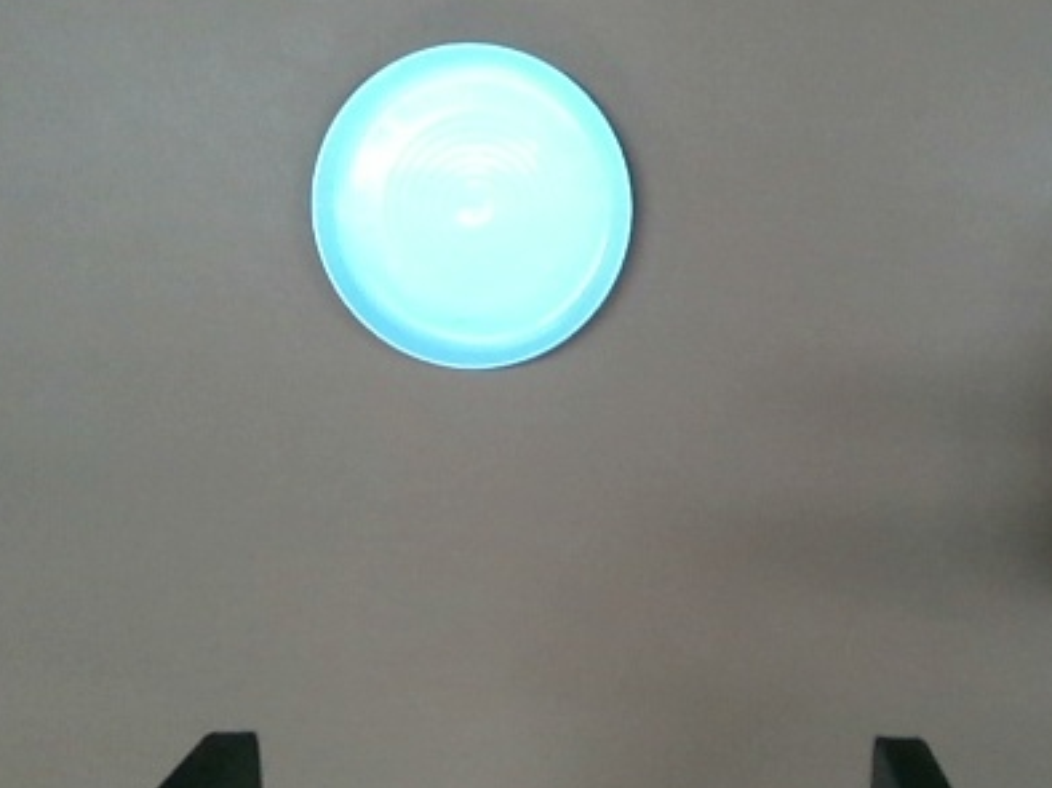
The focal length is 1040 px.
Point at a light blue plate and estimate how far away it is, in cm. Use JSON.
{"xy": [471, 172], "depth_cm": 60.2}
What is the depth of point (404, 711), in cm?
66.6
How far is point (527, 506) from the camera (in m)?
0.64
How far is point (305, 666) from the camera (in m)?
0.66
